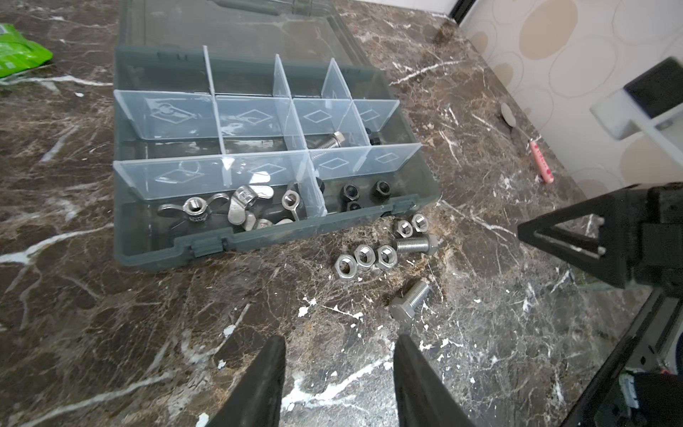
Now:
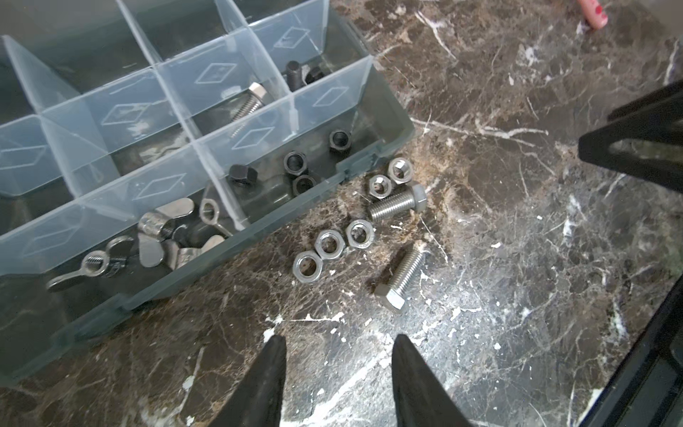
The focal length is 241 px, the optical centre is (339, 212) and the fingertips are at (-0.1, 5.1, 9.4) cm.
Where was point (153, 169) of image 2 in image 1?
[272, 156]
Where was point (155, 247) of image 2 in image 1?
[241, 211]
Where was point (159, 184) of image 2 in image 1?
[268, 168]
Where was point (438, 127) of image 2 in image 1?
[446, 205]
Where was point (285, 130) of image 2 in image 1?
[351, 167]
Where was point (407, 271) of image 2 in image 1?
[417, 293]
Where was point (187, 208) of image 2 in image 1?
[268, 193]
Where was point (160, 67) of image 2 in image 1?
[293, 100]
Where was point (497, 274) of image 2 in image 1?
[476, 322]
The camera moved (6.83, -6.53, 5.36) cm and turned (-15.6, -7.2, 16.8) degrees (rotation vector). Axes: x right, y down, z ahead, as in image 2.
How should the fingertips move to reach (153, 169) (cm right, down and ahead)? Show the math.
Match in image 1: (272, 156)
Lens distortion: small
Without the rotation = (272, 156) rotated by (15.6, 7.2, -16.8) degrees = (275, 104)
Shift in x = 275 - 153 = 122 px
Pixels from centre = 275 - 339 = -64 px
Depth = (focal length * move right - pixels from centre * move ahead) / shift = (241 * 6.83 - (-64) * 5.36) / 122 = (1646.03 - (-343.04)) / 122 = 1989.07 / 122 = 16.3 cm
Right of the camera: about -12.7 cm
Down from the camera: about -2.7 cm
From the fingertips = (right, down, depth) - fingertips = (-12.7, -2.7, 16.3) - (-0.1, 5.1, 9.4) = (-12.6, -7.8, 6.9) cm
Between the fingers? no
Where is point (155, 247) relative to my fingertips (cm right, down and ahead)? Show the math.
Match in image 1: (241, 211)
Lens distortion: small
Without the rotation = (241, 211) rotated by (15.6, 7.2, -16.8) degrees = (267, 170)
Shift in x = 267 - 155 = 112 px
Pixels from centre = 267 - 339 = -72 px
Depth = (focal length * move right - pixels from centre * move ahead) / shift = (241 * 6.83 - (-72) * 5.36) / 112 = (1646.03 - (-385.92)) / 112 = 2031.95 / 112 = 18.1 cm
Right of the camera: about -13.9 cm
Down from the camera: about 2.4 cm
From the fingertips = (right, down, depth) - fingertips = (-13.9, 2.4, 18.1) - (-0.1, 5.1, 9.4) = (-13.8, -2.7, 8.7) cm
Between the fingers? no
